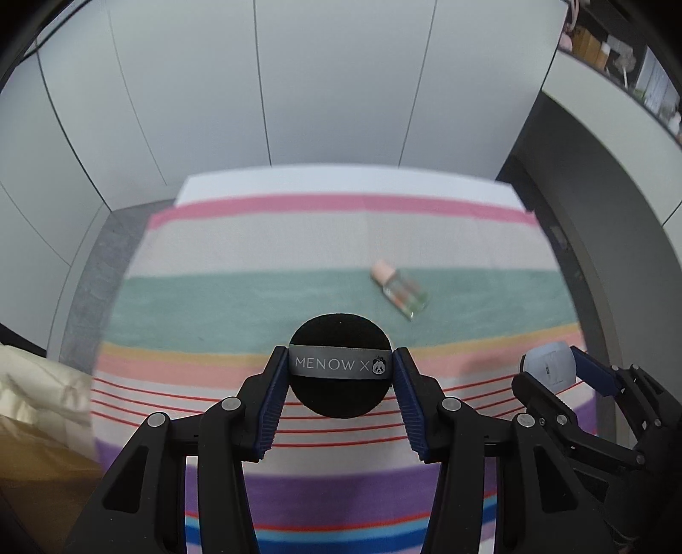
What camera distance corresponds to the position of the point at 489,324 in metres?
0.25

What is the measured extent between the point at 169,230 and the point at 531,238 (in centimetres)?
50.8

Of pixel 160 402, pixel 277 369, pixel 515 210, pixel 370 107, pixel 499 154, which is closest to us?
pixel 277 369

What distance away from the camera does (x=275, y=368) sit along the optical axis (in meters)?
0.10

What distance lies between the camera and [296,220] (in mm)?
294

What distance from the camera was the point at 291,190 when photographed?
31.8 cm

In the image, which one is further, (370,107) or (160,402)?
(370,107)

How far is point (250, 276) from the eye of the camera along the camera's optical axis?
0.26 m

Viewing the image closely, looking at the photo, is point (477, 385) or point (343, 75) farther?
point (343, 75)

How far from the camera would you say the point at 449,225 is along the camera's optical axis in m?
0.31

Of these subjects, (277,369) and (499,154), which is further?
(499,154)

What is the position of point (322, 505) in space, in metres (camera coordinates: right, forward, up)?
(-0.014, 0.161, -0.179)

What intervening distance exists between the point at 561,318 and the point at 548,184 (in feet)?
4.58

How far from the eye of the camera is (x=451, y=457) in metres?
0.05

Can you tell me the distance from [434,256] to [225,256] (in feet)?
0.76

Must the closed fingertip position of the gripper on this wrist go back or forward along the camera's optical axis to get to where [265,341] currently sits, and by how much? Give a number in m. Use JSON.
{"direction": "forward", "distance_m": 0.095}

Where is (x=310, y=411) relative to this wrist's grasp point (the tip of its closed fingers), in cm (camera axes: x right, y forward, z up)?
(-2.3, 7.0, -6.8)

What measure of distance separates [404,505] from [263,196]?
14.57 inches

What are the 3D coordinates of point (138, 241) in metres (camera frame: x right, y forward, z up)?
(-0.808, 0.820, 0.187)

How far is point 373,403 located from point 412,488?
13.9 centimetres

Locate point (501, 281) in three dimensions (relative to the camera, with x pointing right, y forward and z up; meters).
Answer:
(0.196, 0.272, 0.008)

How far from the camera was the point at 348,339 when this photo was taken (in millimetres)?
116

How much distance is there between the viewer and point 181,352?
21.4 cm

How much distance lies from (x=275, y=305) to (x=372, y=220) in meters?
0.15

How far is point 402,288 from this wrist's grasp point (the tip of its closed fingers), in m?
0.13

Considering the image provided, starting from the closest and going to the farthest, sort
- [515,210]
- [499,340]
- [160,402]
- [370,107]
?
[160,402]
[499,340]
[515,210]
[370,107]

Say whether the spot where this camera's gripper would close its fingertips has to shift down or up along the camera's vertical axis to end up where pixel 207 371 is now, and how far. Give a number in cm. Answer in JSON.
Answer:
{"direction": "down", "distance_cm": 4.1}
